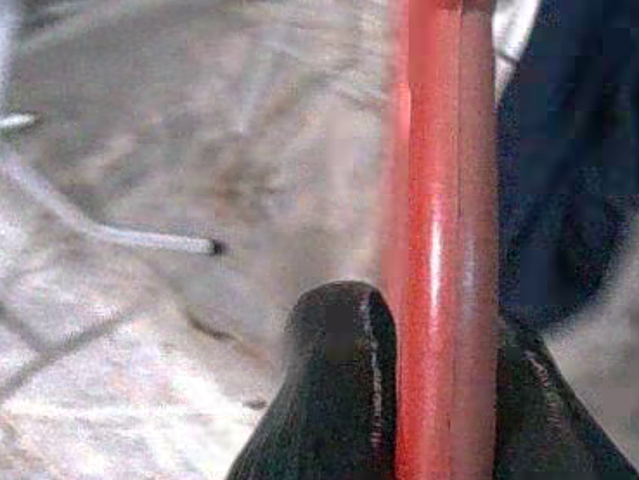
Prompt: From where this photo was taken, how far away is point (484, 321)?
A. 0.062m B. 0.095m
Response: A

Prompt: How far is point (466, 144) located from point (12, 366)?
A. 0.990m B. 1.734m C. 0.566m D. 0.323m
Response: A

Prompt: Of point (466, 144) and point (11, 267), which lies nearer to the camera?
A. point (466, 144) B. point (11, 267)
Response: A

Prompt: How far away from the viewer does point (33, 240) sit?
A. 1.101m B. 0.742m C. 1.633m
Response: A

